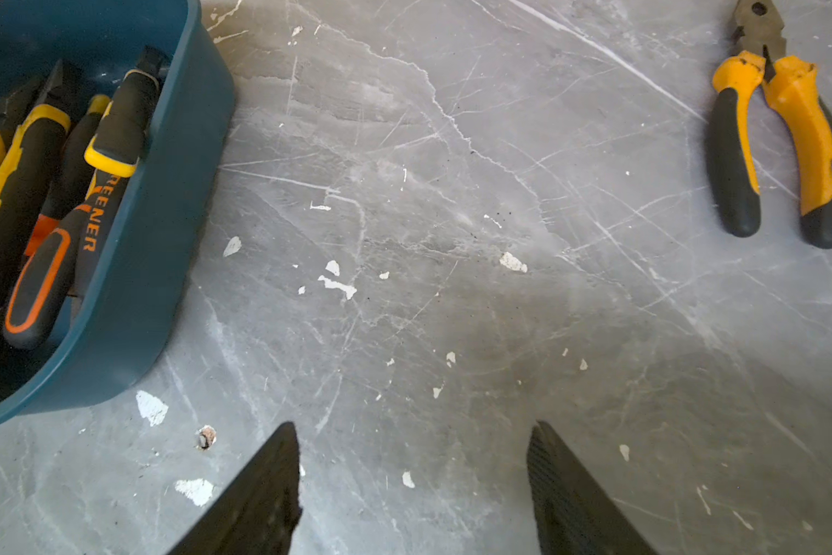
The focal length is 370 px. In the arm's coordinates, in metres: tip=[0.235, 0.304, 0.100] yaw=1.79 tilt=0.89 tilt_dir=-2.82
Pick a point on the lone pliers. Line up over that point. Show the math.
Lone pliers: at (808, 125)
Going straight down, the gripper lands at: (432, 427)
Error right in the image: about 0.209 m
Error up in the image: about 0.140 m
Image right, in the arm's axes = (cos(yaw), sin(yaw)) = (cos(1.79), sin(1.79)) = (-0.217, 0.976)
Image up, in the arm's axes = (-sin(yaw), cos(yaw)) = (-0.976, -0.217)
Move = error right * image right + error up * image up = 0.209 * (-0.217, 0.976) + 0.140 * (-0.976, -0.217) = (-0.182, 0.174) m
Goal = tip + move = (0.235, 0.304) + (-0.182, 0.174) = (0.053, 0.478) m
Distance to move = sqrt((-0.182)^2 + 0.174^2) = 0.252 m
Lined up to begin with (within 0.02 m)? 0.252 >= 0.02, so no
